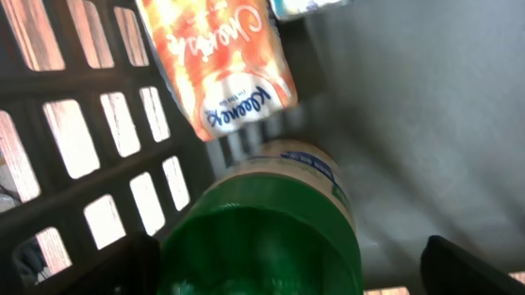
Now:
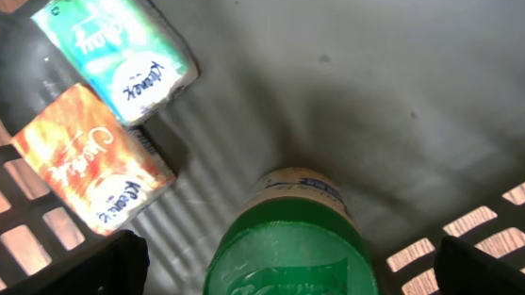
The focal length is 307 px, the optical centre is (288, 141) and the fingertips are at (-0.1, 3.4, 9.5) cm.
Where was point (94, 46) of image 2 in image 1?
out of view
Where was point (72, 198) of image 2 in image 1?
[182, 83]
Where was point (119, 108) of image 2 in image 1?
out of view
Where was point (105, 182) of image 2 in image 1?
[230, 78]
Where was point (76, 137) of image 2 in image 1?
[217, 8]
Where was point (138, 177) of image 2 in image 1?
[273, 86]
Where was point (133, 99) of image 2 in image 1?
out of view
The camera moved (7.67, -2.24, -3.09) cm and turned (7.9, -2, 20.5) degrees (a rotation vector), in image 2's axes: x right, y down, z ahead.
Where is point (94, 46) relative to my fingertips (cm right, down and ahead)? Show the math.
Same point in image 1: out of view, so can't triangulate
Estimated depth ≈ 16.4 cm
Right of the camera = (x - centre x) · depth / focal length = (94 - 288) · 16.4 / 307 = -10.4 cm
Down from the camera = (y - centre y) · depth / focal length = (46 - 141) · 16.4 / 307 = -5.1 cm
Offset = (right, down, depth) - fingertips = (-10.4, -5.1, 16.4) - (-0.1, 3.4, 9.5) = (-10.3, -8.5, 6.9) cm
Between the fingers? no
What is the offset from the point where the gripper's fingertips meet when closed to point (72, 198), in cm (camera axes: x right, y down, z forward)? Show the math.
Same point in image 1: (182, 83)
Lens distortion: small
With the camera's turn undone = (182, 83) rotated by (-7.9, 2, -20.5) degrees = (189, 163)
Shift in x = 189 - 72 = 117 px
Pixels from centre = 189 - 288 = -99 px
Depth = (focal length · move right - pixels from centre · move ahead) / shift = (307 · 7.67 - (-99) · (-3.09)) / 117 = (2354.69 - 305.91) / 117 = 2048.78 / 117 = 17.5 cm
Right of the camera ≈ -12.5 cm
Down from the camera ≈ 3.3 cm
Offset = (right, down, depth) - fingertips = (-12.5, 3.3, 17.5) - (-0.1, 3.4, 9.5) = (-12.4, -0.1, 8.0) cm
Between the fingers? no
